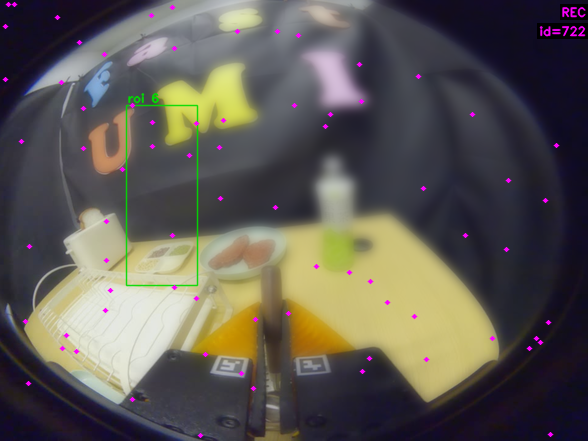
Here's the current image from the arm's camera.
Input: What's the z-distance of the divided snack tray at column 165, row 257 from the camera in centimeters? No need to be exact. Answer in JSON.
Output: {"value_cm": 43}
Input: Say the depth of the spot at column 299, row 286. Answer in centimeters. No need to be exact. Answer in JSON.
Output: {"value_cm": 32}
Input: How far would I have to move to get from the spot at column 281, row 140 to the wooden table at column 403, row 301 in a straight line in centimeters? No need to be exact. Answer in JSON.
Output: {"value_cm": 55}
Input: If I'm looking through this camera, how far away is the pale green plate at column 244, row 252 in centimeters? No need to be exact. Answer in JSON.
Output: {"value_cm": 42}
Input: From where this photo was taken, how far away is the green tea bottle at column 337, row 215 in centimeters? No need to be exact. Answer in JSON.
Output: {"value_cm": 30}
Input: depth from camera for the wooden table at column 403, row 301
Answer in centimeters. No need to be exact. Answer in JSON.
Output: {"value_cm": 25}
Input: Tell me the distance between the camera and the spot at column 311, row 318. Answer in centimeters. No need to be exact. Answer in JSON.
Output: {"value_cm": 11}
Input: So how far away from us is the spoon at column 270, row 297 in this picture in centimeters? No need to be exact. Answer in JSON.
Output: {"value_cm": 12}
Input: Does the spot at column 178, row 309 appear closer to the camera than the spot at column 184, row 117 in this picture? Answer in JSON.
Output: {"value": true}
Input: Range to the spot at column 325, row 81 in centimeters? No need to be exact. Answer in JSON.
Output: {"value_cm": 46}
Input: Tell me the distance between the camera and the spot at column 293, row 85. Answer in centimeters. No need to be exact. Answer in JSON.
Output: {"value_cm": 47}
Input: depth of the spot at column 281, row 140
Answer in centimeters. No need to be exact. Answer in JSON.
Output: {"value_cm": 55}
